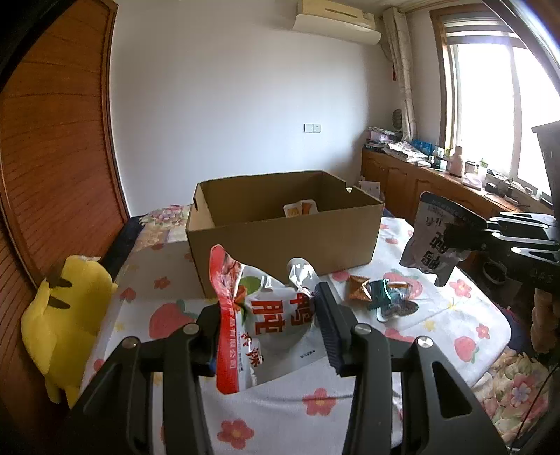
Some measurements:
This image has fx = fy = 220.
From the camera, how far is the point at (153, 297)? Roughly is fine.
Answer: Approx. 0.3 meters
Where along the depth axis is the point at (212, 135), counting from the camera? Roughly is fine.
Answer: Approx. 1.7 meters
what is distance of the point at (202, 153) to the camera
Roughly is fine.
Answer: Approx. 1.8 meters
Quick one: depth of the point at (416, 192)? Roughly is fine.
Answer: Approx. 1.4 meters
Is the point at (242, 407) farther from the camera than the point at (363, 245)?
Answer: No
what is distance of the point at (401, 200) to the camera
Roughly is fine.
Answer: Approx. 1.6 meters
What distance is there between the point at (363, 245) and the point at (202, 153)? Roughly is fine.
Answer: Approx. 1.8 meters
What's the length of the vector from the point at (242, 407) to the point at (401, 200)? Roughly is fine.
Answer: Approx. 1.9 meters
